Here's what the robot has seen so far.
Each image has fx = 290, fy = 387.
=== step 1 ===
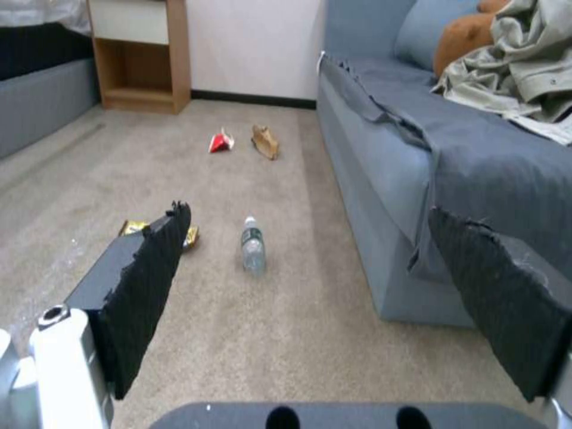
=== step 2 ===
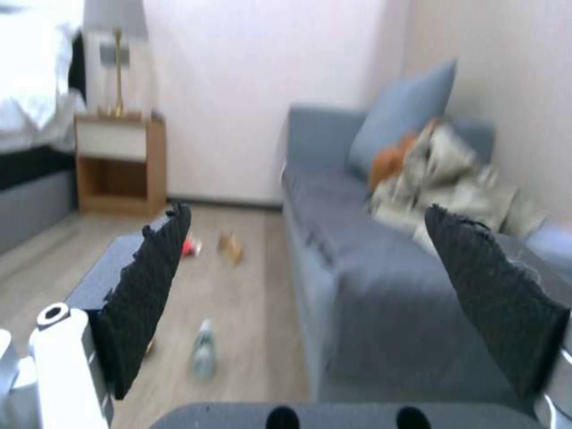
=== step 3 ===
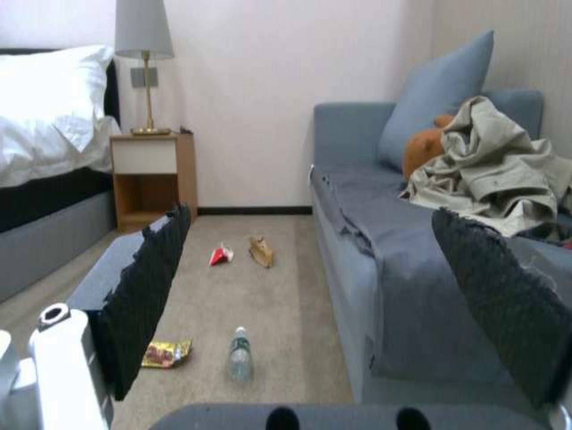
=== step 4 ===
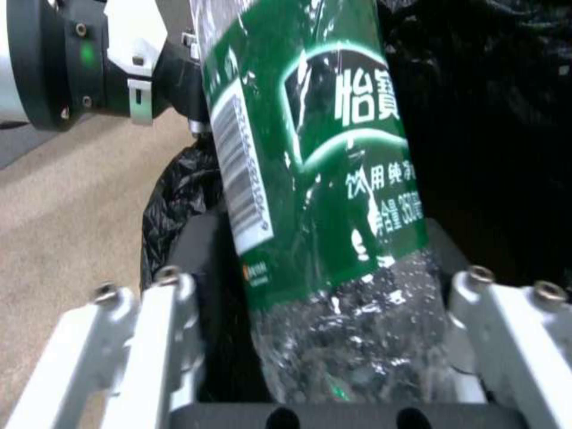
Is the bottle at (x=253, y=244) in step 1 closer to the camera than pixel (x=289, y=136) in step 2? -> Yes.
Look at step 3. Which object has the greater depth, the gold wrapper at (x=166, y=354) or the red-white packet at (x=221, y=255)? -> The red-white packet.
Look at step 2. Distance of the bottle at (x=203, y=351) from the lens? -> 78.4cm.
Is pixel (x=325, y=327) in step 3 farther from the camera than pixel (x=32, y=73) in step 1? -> No.
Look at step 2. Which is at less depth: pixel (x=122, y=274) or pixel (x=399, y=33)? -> Pixel (x=122, y=274).
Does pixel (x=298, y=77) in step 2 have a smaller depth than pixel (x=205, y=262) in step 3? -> No.
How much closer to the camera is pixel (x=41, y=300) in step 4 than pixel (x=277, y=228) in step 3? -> 131.7cm.
